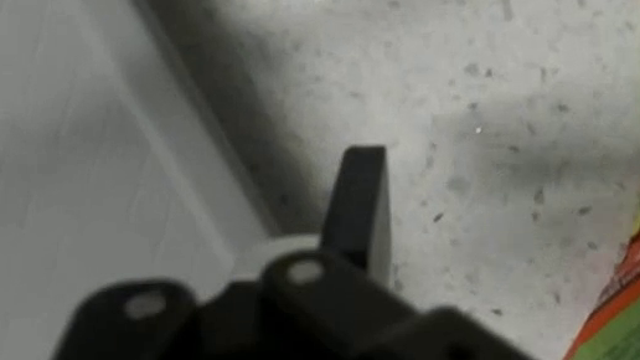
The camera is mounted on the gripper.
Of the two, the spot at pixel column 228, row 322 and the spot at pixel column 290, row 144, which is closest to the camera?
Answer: The spot at pixel column 228, row 322, it seems.
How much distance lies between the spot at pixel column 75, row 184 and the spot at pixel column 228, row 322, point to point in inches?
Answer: They're about 3.7in apart.
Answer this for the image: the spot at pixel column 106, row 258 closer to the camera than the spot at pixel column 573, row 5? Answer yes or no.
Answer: no
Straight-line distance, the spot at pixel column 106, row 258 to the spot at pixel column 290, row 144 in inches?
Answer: They're about 1.9in apart.
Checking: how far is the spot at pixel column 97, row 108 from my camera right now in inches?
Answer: I'd say 7.5in.
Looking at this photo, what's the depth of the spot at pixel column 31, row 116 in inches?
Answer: Estimated at 7.7in.
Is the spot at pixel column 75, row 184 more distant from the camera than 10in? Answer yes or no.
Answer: no
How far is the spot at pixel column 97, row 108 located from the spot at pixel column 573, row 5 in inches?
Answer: It's about 3.8in.
